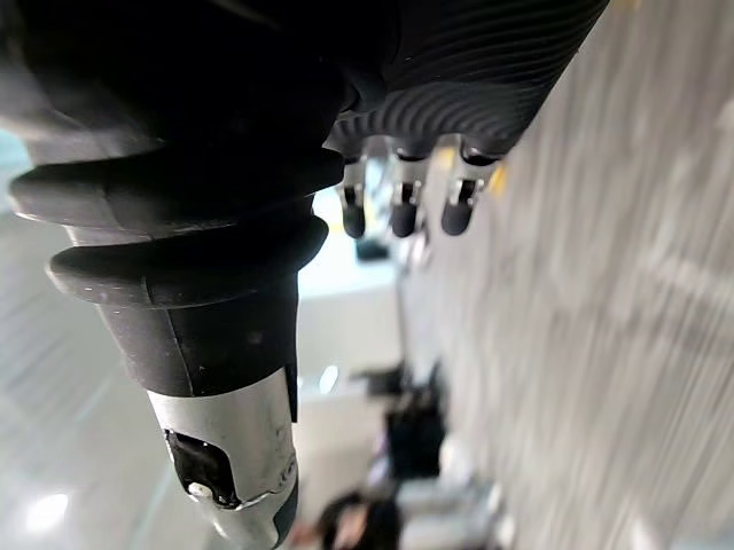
Does the camera see pixel (233, 521) at a greater distance than pixel (282, 207)?
Options: Yes | No
-> Yes
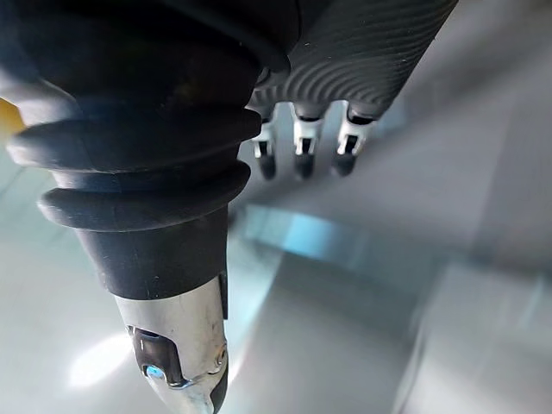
Does the camera see pixel (514, 227) at a greater distance than pixel (200, 225)?
Options: No | Yes
-> Yes
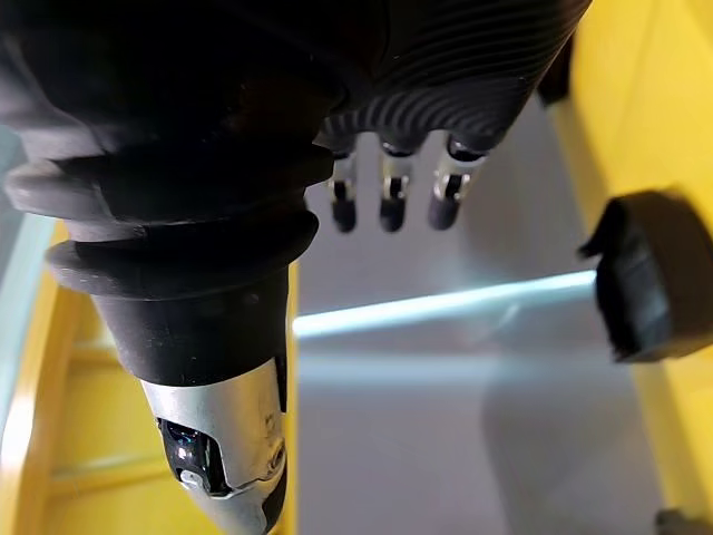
Does the camera see pixel (484, 356) at a greater distance than pixel (246, 297)?
Options: Yes | No
-> Yes
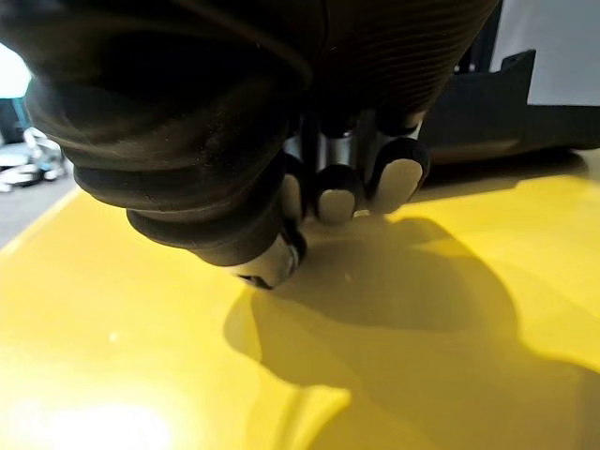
Does the camera see pixel (345, 278) at a greater distance than pixel (514, 201)?
Options: No | Yes
-> No
